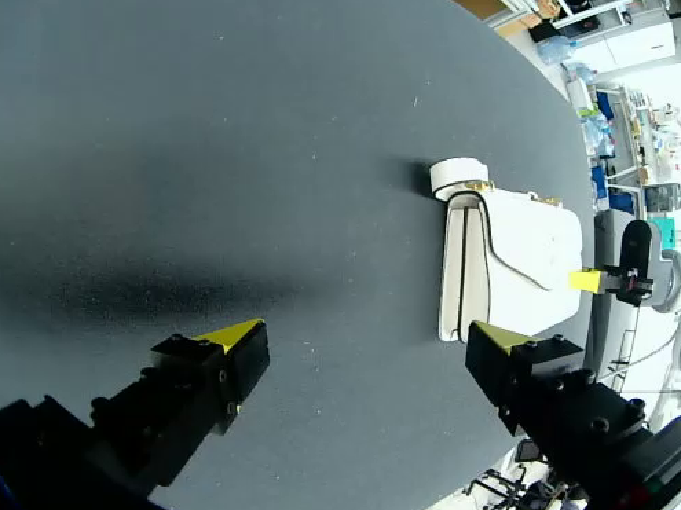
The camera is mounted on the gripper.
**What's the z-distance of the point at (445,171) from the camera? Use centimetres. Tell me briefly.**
The point at (445,171) appears at a camera distance of 20.9 centimetres.

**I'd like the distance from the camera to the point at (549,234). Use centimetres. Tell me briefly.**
Along the camera's viewing axis, the point at (549,234) is 23.9 centimetres out.

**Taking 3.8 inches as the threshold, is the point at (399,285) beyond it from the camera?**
yes

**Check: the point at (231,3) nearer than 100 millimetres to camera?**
no

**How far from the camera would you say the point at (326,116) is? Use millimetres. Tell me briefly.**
The distance from the camera to the point at (326,116) is 193 millimetres.

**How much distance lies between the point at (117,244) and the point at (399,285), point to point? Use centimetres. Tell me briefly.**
The distance of the point at (117,244) from the point at (399,285) is about 20.4 centimetres.

